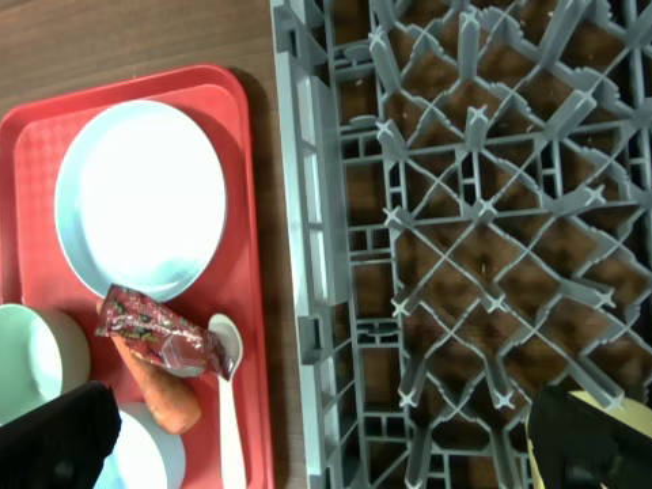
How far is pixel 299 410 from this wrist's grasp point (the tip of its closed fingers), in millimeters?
295

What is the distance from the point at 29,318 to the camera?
44.4cm

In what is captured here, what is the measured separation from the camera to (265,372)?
362 millimetres

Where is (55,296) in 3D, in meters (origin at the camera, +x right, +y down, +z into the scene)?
(-0.279, 0.054, 0.446)

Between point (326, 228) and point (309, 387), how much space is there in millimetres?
107

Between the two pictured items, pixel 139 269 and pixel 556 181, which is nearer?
pixel 556 181

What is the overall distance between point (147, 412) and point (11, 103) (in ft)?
1.185

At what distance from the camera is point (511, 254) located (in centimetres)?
31.9

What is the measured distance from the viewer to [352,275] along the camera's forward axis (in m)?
0.343

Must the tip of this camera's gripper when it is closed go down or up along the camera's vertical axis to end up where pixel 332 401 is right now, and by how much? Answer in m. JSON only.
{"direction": "down", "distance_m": 0.067}

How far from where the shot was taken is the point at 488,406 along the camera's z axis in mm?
316

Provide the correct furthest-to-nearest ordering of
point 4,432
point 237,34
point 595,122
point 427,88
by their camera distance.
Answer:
point 237,34
point 427,88
point 595,122
point 4,432

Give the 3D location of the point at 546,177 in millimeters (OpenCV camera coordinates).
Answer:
(152, -46, 305)

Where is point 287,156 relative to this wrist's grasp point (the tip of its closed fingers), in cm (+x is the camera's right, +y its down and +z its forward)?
(-2.2, -8.7, 17.1)

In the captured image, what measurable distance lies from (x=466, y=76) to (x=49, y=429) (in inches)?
12.62

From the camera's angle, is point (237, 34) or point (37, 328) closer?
point (237, 34)

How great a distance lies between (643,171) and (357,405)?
0.833 ft

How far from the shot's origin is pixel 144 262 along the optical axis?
0.408 m

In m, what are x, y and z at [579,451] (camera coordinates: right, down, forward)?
(0.045, 0.037, 0.078)

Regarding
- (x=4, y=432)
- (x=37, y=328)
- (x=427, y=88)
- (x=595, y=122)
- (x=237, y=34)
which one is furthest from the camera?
(x=37, y=328)

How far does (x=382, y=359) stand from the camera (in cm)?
34.1

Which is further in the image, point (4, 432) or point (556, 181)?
point (556, 181)

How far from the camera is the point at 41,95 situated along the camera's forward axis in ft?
1.490

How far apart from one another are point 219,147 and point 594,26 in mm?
298

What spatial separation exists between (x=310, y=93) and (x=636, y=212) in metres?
0.226

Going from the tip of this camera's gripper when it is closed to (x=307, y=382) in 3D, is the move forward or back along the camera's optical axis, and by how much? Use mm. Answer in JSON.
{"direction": "forward", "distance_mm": 166}

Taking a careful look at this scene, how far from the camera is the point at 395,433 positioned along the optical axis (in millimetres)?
332
